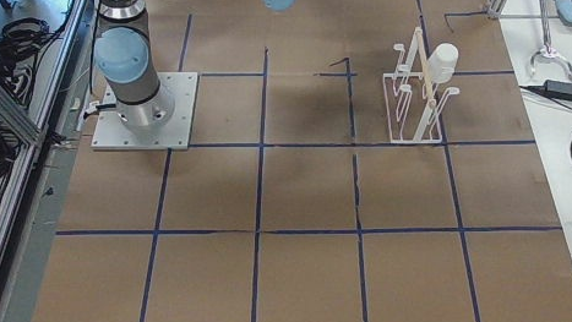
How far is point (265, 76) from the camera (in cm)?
129.9
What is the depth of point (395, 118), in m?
1.206
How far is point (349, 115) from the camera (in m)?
1.223
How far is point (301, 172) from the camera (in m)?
1.145
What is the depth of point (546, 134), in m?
1.283
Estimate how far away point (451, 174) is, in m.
1.133
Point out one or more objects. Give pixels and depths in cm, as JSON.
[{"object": "black power adapter", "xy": [568, 91], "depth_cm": 133.9}, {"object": "reacher grabber tool", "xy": [548, 53], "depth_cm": 141.2}]
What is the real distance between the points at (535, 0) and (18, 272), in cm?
221.7
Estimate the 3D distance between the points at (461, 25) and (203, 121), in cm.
83.4
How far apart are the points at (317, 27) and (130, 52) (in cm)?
59.4
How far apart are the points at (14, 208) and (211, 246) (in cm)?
125.4
